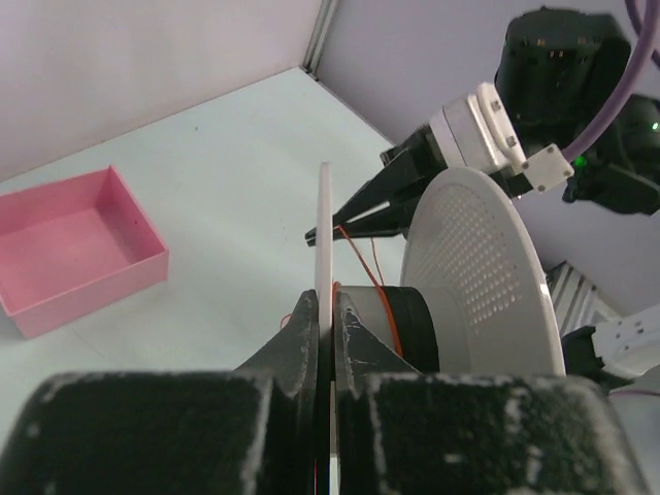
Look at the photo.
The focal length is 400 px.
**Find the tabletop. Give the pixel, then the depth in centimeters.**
(228, 155), 69.8 cm

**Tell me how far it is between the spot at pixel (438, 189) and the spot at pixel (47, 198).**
Just about 50.5 cm.

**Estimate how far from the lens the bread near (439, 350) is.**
I can't spot any bread.

